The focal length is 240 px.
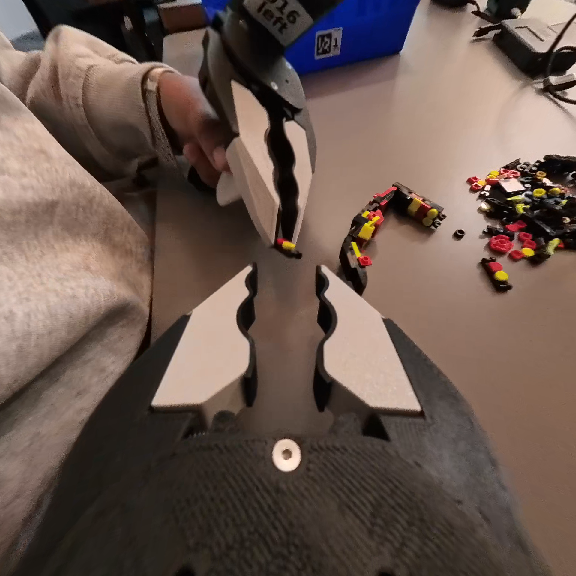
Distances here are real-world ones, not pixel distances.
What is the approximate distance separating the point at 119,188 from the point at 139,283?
142 millimetres

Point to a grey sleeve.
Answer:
[62, 218]

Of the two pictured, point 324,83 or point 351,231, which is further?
point 324,83

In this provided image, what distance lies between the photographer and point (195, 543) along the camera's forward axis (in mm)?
39

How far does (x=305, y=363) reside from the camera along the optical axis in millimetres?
163

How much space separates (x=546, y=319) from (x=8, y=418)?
317mm

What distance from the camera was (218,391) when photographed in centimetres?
6.6

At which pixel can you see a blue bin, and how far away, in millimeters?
[352,34], 347 millimeters

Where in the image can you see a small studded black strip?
[497,272]

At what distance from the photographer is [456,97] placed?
0.32 metres

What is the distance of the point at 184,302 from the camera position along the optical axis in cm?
19.2

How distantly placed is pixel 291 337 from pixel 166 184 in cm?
21.9

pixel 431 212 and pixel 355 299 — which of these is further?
pixel 431 212

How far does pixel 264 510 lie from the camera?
1.68 inches

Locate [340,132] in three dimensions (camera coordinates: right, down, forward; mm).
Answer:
(64, -188, 292)

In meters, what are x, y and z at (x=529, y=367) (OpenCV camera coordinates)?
(0.154, 0.050, 0.154)

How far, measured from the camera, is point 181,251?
0.22 meters

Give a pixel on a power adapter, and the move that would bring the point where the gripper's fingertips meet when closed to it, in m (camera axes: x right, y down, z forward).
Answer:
[526, 40], offset (0.330, -0.327, 0.181)

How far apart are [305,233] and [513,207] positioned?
181 mm

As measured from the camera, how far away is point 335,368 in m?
0.07

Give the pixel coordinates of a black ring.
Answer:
(458,233)

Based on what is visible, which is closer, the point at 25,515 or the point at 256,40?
the point at 25,515
